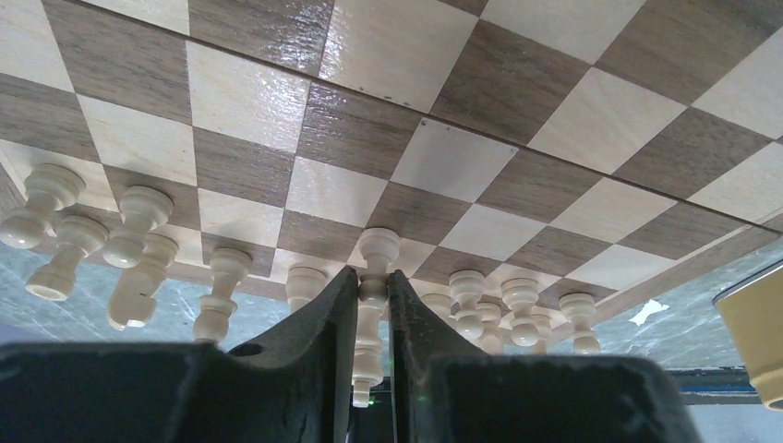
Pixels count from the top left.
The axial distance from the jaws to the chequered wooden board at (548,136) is 0.9 centimetres.
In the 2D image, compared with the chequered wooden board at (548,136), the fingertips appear lower.
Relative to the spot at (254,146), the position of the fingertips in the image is lower.
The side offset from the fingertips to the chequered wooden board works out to 5.0 centimetres right.
